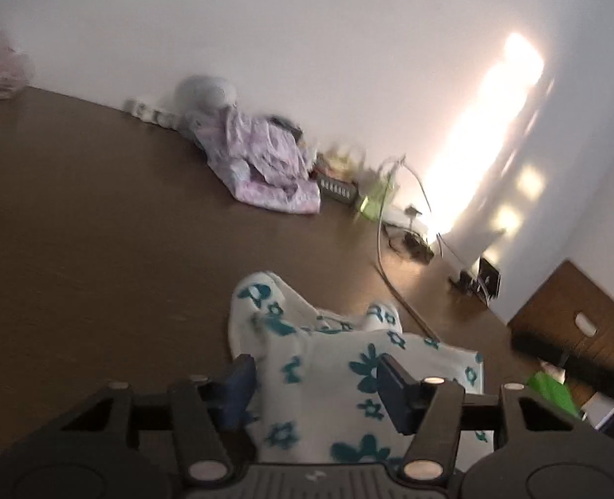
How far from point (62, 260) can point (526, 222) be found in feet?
4.043

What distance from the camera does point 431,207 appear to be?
3.134 ft

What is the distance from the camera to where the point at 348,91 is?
0.748 m

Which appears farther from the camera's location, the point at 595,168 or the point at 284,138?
the point at 595,168

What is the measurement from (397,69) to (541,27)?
487mm

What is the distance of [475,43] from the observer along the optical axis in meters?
0.732

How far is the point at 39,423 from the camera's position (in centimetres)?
12.3

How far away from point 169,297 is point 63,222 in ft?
0.398

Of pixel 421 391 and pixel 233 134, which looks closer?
pixel 421 391

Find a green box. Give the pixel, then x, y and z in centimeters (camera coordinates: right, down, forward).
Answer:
(554, 389), at (31.4, 17.2, 36.6)

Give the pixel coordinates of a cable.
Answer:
(386, 279)

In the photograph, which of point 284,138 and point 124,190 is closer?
point 124,190

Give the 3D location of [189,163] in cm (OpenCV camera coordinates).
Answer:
(-17.6, -13.0, 52.4)

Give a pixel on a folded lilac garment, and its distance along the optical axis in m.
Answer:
(263, 167), 0.531 m

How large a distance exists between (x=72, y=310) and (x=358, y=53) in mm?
730

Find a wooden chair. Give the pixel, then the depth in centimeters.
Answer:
[578,320], 79.1 centimeters

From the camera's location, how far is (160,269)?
0.904 feet

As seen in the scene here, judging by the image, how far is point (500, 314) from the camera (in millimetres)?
1232

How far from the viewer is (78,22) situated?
516 millimetres

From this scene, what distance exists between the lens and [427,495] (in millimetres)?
49

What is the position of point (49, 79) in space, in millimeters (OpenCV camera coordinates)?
(-522, -355, 552)

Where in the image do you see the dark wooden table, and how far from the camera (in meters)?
[71,241], 0.247 meters
